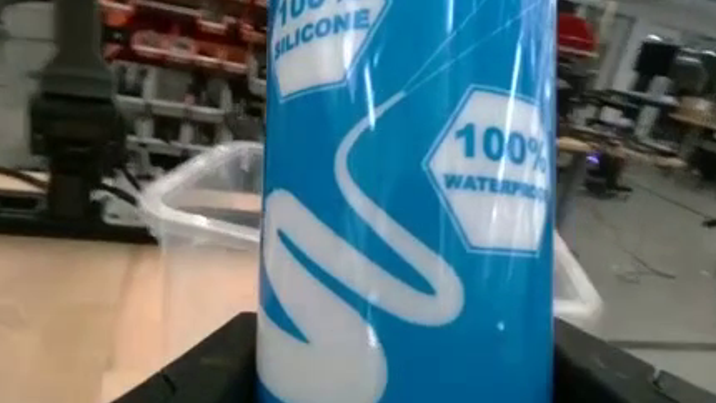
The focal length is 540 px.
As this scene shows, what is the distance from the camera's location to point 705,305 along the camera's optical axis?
2.951 m

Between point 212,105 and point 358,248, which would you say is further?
point 212,105

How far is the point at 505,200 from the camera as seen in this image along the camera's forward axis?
2.72 inches

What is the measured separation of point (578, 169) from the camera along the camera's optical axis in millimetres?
2992

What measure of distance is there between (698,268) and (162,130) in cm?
333.7

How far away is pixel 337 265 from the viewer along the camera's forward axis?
68mm

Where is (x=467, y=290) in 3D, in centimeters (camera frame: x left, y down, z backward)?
(-1.3, 1.1, -6.7)

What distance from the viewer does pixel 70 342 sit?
386mm

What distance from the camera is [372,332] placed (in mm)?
66

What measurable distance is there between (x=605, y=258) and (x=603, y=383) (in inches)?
142.05

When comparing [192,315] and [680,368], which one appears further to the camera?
[680,368]

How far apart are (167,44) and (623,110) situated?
13.869 ft

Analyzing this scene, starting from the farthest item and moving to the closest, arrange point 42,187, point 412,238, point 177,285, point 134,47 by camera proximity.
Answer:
point 134,47, point 42,187, point 177,285, point 412,238

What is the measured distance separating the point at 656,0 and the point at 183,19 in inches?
176.33

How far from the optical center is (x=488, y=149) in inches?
2.71

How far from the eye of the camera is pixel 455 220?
67 millimetres

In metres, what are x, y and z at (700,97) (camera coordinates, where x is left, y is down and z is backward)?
(-2.971, -0.898, -4.816)

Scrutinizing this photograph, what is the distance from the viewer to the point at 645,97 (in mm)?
4884

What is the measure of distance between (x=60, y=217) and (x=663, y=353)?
2.535m

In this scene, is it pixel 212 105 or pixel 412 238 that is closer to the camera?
pixel 412 238

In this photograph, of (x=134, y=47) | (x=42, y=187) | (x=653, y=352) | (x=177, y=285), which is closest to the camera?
(x=177, y=285)

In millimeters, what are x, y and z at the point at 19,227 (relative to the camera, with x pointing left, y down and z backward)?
(336, 25, -514)
